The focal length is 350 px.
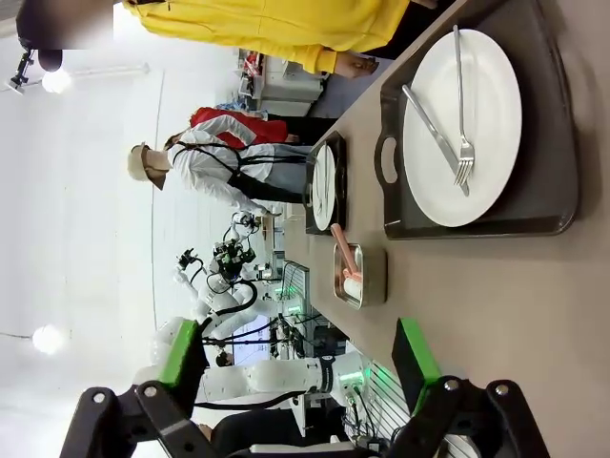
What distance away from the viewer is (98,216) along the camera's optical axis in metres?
4.23

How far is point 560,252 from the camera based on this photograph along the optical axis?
0.27m

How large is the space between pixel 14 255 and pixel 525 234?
5807 millimetres

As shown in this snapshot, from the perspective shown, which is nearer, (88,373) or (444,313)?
(444,313)

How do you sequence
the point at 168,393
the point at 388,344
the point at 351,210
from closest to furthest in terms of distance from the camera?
the point at 168,393
the point at 388,344
the point at 351,210

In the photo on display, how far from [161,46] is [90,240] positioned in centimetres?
304.8

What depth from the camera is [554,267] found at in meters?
0.27

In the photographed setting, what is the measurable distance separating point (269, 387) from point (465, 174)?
88.1cm

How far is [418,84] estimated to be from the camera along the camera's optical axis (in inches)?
19.45

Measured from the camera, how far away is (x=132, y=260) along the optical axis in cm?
434.9

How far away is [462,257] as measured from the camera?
1.399ft

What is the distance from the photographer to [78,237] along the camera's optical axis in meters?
4.15

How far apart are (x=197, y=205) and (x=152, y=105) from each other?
1.68 metres

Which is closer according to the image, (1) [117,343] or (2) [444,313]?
(2) [444,313]

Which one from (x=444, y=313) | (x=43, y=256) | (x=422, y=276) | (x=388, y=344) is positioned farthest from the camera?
(x=43, y=256)

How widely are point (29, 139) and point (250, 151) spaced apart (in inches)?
184.02

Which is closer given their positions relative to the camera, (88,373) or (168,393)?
(168,393)

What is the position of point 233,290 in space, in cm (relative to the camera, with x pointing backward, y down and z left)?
(-134.0, 22.3, 29.0)

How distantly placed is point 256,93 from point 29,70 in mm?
3801

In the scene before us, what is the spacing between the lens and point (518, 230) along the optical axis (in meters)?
0.32

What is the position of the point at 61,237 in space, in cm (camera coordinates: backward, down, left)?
(-407.7, 4.1, 352.0)

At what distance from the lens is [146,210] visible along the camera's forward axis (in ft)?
14.46

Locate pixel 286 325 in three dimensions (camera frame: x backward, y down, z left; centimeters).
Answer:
(-246.5, 67.0, 15.0)
